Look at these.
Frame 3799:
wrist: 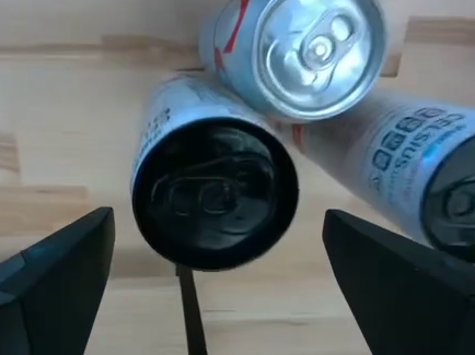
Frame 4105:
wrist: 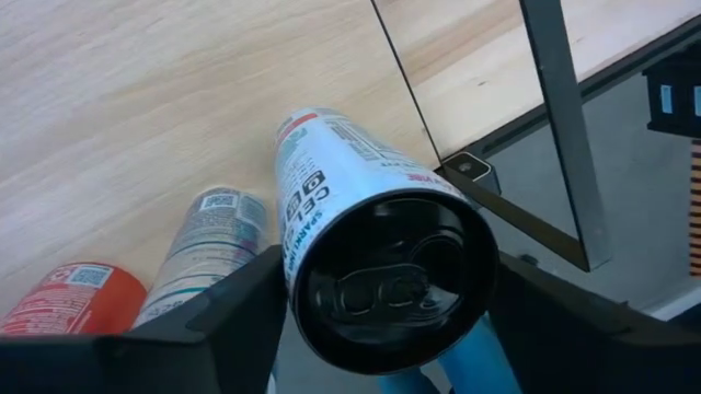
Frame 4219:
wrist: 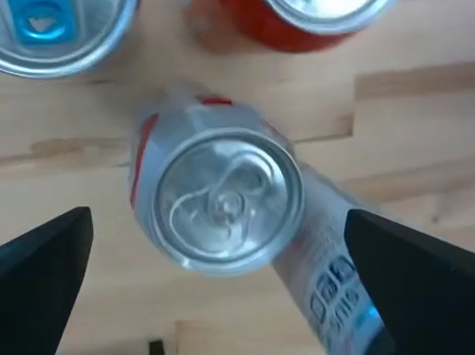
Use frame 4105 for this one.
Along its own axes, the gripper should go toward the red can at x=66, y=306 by fifteen centimetres left and five centimetres down.
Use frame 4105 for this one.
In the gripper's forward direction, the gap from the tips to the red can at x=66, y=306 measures five centimetres.
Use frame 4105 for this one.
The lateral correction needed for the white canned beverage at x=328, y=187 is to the left.
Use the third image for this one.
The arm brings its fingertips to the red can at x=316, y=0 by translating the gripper three centimetres right, six centimetres up and two centimetres forward.
